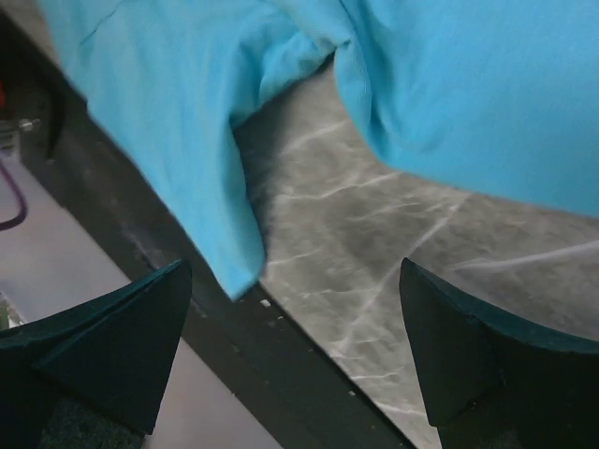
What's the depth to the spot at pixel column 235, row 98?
About 15.2 cm from the camera.
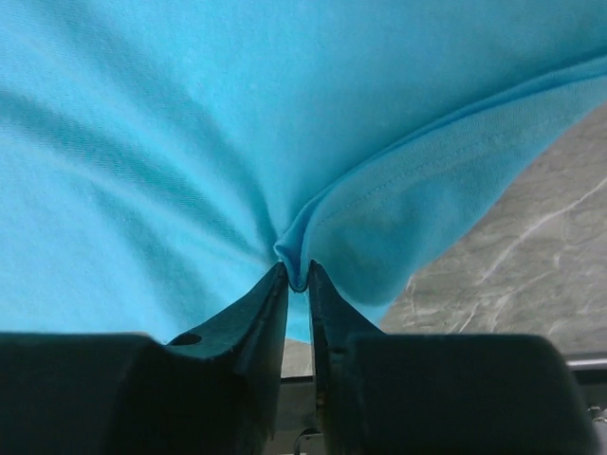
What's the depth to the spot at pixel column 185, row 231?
About 14.4 cm from the camera.
